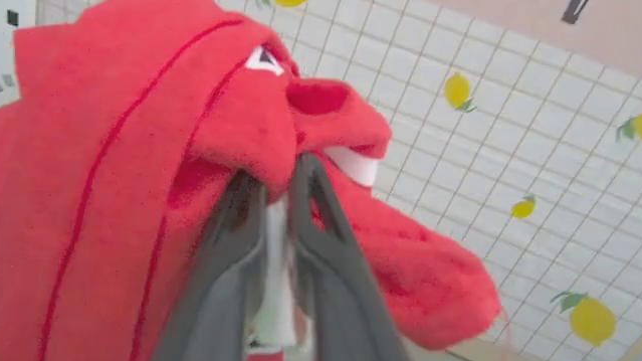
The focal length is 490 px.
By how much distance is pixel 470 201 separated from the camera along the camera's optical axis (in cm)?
87.9

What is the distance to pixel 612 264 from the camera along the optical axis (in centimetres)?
88.1

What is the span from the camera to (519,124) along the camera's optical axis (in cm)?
80.1

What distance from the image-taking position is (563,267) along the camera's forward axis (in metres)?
0.902

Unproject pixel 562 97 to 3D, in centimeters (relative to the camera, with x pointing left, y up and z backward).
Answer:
(-35.8, 12.8, -77.1)

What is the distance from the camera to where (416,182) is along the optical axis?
88.2 centimetres

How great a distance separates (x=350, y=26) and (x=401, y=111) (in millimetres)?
163

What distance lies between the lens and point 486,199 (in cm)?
87.1

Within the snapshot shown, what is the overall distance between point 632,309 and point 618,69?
42.6 centimetres

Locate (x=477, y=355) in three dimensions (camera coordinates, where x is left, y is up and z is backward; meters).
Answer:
(-0.300, -0.337, -1.026)

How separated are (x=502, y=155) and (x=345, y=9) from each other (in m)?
0.347

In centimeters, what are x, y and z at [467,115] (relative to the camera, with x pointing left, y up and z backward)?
(-23.1, 10.7, -81.0)

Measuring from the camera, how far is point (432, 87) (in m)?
0.800

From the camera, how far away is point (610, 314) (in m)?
0.924

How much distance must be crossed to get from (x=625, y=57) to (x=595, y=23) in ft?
0.221

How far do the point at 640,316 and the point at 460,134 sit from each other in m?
0.450

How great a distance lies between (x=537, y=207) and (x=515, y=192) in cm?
4.3

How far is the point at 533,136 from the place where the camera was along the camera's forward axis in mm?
806
